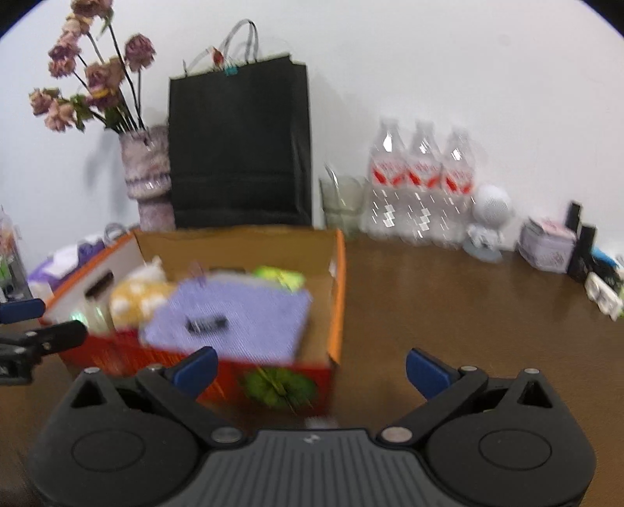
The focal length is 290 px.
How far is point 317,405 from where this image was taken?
20.7 cm

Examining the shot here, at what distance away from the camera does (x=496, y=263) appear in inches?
17.95

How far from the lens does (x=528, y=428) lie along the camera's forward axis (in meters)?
0.047

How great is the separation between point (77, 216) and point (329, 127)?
35.31 inches

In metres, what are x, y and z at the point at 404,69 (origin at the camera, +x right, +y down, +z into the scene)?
(0.163, -0.378, 0.397)

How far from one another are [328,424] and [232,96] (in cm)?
48.4

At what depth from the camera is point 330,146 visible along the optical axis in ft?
1.672

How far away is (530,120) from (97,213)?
45.66 inches

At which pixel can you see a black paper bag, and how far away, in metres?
(240,148), 0.437 metres

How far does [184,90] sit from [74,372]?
479mm

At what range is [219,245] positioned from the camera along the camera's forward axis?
0.399m

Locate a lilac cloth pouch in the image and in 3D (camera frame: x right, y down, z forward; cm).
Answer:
(234,320), at (-7.2, 3.6, 25.8)

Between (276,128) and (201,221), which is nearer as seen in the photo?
(276,128)

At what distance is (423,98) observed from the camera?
41.9cm

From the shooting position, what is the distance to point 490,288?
387mm

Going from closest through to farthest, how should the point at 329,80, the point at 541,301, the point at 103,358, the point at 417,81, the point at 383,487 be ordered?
the point at 383,487, the point at 103,358, the point at 541,301, the point at 417,81, the point at 329,80

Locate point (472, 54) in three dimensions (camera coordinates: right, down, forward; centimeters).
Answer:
(28.8, -41.0, 34.4)

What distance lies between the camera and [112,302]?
0.271 meters

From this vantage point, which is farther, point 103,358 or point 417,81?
point 417,81

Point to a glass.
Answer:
(343,203)
